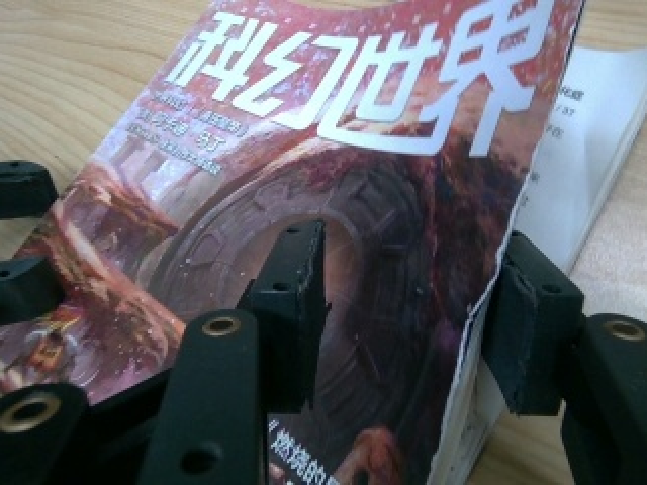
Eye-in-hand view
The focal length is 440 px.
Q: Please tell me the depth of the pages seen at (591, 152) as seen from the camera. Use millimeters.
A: The camera is 118 millimeters from the pages seen at (591, 152).
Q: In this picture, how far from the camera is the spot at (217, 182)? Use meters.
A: Estimated at 0.165 meters.
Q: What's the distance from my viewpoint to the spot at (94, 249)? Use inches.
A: Roughly 6.8 inches.
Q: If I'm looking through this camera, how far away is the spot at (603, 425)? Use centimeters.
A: Approximately 5.9 centimeters.
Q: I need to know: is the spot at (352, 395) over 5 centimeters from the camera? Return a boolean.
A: True
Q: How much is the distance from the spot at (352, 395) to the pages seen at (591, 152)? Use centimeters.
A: They're about 9.4 centimeters apart.
